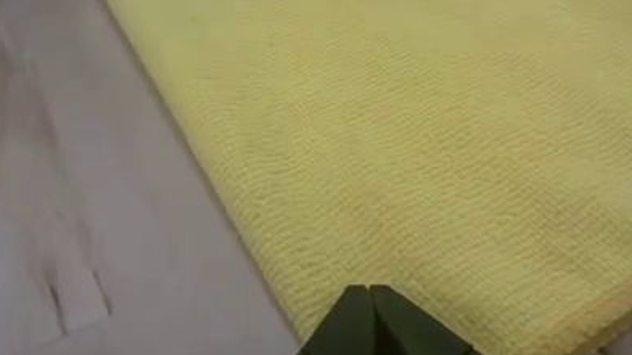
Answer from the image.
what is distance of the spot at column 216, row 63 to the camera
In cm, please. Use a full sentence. The distance from the camera to the spot at column 216, row 63 is 16.7 cm.
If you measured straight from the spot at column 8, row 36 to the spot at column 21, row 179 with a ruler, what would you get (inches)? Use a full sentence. The distance from the spot at column 8, row 36 to the spot at column 21, row 179 is 2.8 in.
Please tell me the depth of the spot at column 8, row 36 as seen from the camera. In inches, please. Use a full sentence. The spot at column 8, row 36 is at a depth of 7.3 in.
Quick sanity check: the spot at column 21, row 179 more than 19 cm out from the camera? no
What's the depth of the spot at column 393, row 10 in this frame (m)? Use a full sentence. The spot at column 393, row 10 is at a depth of 0.179 m.
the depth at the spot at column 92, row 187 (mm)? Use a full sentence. In this image, the depth of the spot at column 92, row 187 is roughly 139 mm.
